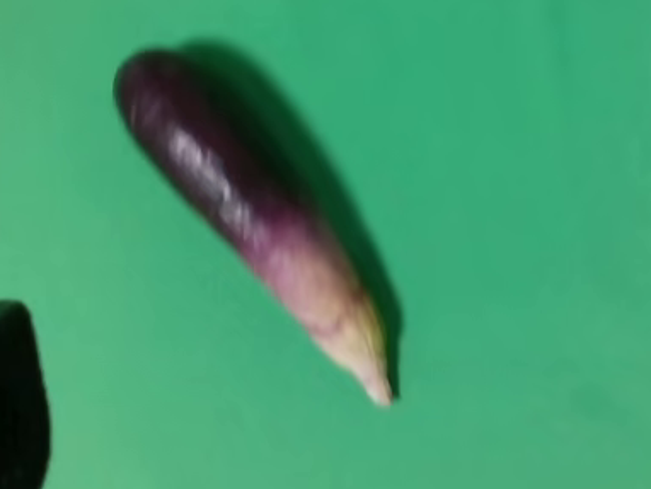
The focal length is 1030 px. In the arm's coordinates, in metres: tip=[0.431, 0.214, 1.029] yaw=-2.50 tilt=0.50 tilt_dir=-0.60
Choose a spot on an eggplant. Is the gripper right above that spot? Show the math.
Eggplant: pixel (239, 191)
Where the gripper would land: (556, 234)
Gap right in the image: about -0.116 m
Gap up in the image: about 0.018 m
Image right, in the arm's axes = (cos(yaw), sin(yaw)) = (cos(-2.50), sin(-2.50)) = (-0.801, -0.598)
Image up, in the arm's axes = (-sin(yaw), cos(yaw)) = (0.598, -0.801)
Move = gap right * image right + gap up * image up = -0.116 * (-0.801, -0.598) + 0.018 * (0.598, -0.801) = (0.104, 0.055) m
Goal = tip + move = (0.431, 0.214) + (0.104, 0.055) = (0.535, 0.269) m
Distance to move = sqrt(0.104^2 + 0.055^2) = 0.118 m
Lined up (within 0.02 m)? 0.118 >= 0.02, so no
